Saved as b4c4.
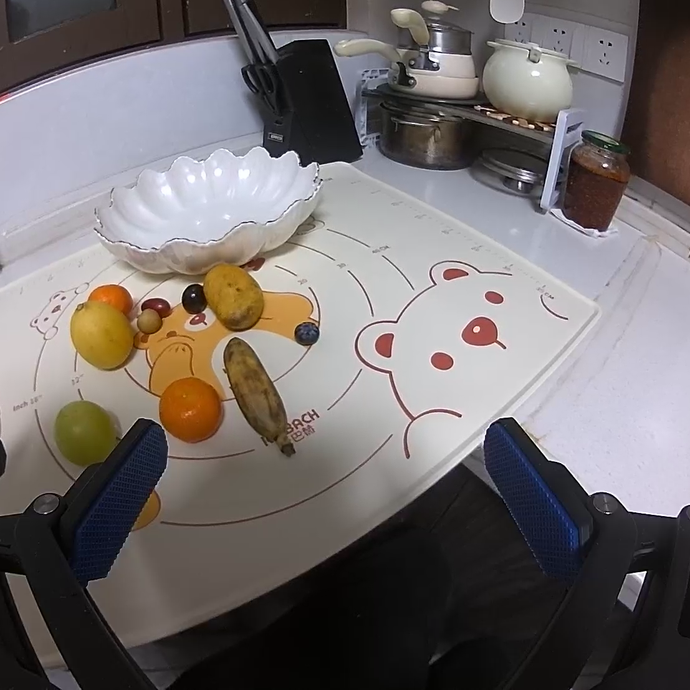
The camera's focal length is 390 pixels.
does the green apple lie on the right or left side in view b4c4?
left
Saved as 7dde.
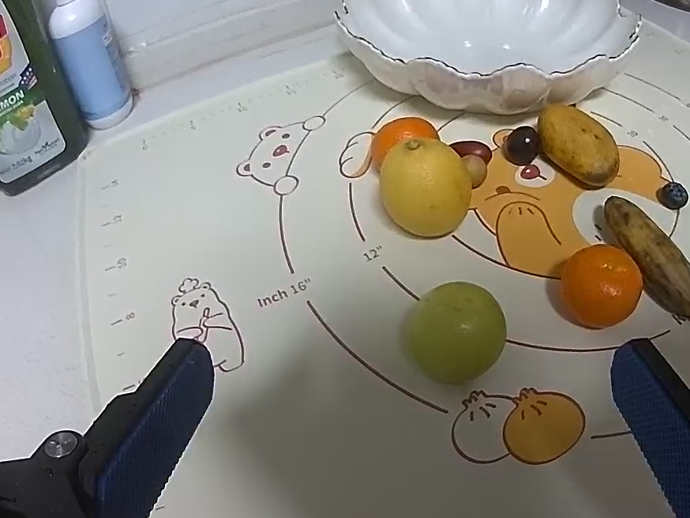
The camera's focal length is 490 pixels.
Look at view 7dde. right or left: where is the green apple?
right
